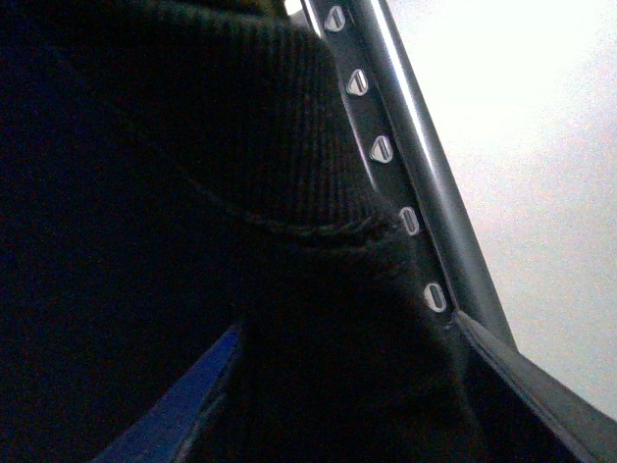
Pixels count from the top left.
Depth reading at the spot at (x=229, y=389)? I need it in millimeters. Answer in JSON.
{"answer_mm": 73}
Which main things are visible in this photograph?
Dark fabric, a dark bar, small light shapes, gripper fingers, and a pale background
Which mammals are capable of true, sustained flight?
Bats
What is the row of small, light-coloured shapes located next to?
The row of small, light-coloured shapes is next to a long, dark, rounded bar.
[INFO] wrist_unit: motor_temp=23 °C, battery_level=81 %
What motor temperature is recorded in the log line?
The recorded motor temperature is 23 °C.
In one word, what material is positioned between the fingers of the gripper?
Fabric
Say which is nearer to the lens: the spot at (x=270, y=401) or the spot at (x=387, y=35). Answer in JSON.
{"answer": "spot at (x=270, y=401)"}
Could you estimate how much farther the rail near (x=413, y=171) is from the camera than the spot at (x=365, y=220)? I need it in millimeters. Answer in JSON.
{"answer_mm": 176}
